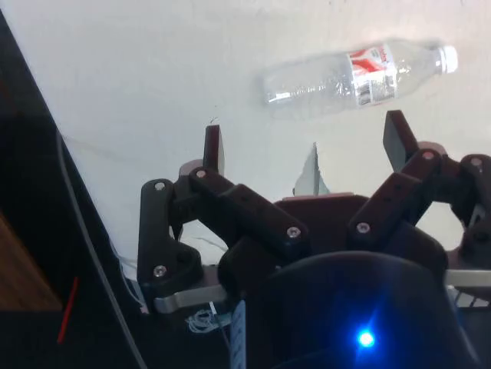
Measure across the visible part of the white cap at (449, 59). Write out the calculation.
Real size ≈ 3.2 cm
Opposite edges: (447, 45), (451, 72)
Size in pixels = √((451 - 447)² + (72 - 45)²) = 27 px
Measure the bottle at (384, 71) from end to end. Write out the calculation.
Real size ≈ 22.6 cm
Opposite edges: (265, 98), (456, 56)
Size in pixels = √((456 - 265)² + (98 - 56)²) = 196 px
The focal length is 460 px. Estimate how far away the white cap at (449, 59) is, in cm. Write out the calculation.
Distance from the camera = focal length · real size / size in pixels = 460 · 3.2 / 27 = 54.5 cm
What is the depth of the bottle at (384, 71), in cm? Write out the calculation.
Distance from the camera = focal length · real size / size in pixels = 460 · 22.6 / 196 = 53.0 cm
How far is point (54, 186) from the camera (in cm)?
138.9
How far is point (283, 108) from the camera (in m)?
0.576
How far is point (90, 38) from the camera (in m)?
0.579
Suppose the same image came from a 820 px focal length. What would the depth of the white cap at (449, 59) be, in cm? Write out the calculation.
Distance from the camera = focal length · real size / size in pixels = 820 · 3.2 / 27 = 97.2 cm
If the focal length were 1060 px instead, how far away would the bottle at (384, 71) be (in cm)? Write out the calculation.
Distance from the camera = focal length · real size / size in pixels = 1060 · 22.6 / 196 = 122.2 cm
